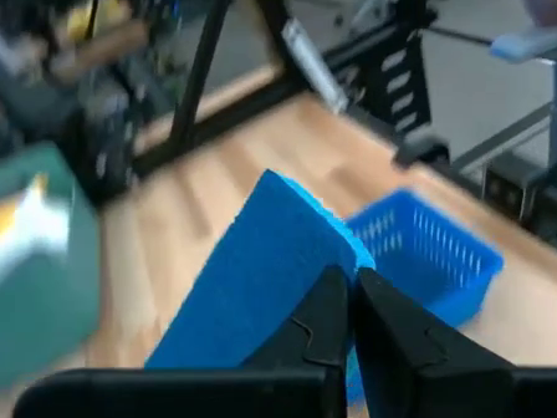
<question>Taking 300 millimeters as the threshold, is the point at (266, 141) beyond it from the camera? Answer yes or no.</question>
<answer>yes</answer>
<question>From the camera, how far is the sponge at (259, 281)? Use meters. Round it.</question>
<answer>It's about 0.14 meters away.</answer>
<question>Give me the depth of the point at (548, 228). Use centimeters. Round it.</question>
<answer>About 31 centimeters.</answer>
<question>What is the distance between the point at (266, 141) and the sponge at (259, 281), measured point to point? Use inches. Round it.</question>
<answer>19 inches</answer>
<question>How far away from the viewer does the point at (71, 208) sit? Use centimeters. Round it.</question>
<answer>Approximately 49 centimeters.</answer>
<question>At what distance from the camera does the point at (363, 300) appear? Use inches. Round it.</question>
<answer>I'd estimate 3 inches.</answer>
